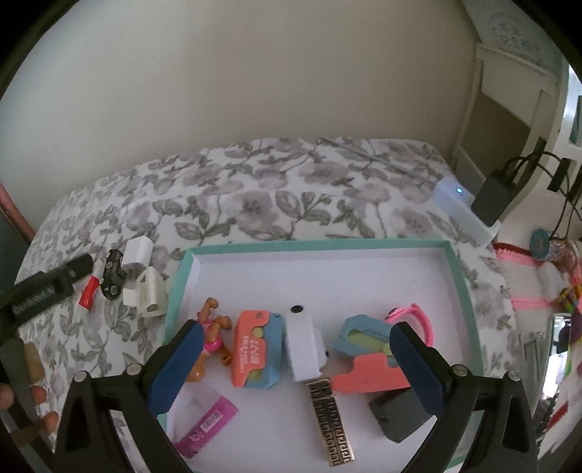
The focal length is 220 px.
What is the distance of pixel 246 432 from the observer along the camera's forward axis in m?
0.147

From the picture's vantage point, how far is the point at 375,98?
13.59 inches

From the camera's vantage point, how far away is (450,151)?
0.406 m

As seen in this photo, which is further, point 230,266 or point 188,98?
point 188,98

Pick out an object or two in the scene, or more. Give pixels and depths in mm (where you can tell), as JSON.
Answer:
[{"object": "patterned bar", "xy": [330, 421], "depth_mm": 138}, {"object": "white band", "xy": [304, 343]}, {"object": "orange-blue case", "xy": [256, 350], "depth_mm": 169}, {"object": "white power strip", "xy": [465, 211], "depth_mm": 235}, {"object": "teal-rimmed tray", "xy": [317, 246], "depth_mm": 223}, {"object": "coral-blue case", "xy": [366, 358], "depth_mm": 150}]

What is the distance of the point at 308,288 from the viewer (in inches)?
8.68

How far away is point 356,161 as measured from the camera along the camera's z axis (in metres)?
0.336

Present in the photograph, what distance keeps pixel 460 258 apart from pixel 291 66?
0.423 metres

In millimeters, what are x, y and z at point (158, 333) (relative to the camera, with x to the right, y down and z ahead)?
(-153, 85, 205)

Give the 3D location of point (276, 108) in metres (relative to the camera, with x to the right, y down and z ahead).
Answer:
(-0.038, -0.297, 0.379)

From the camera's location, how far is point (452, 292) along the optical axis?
0.194 meters

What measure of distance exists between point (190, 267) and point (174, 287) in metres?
0.033

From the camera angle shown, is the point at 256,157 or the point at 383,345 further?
the point at 256,157

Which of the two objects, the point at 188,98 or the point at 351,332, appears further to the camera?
the point at 188,98

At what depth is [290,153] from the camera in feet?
1.180

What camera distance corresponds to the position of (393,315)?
7.09 inches

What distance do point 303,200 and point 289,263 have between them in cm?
9.1

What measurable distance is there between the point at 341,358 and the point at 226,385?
107 millimetres
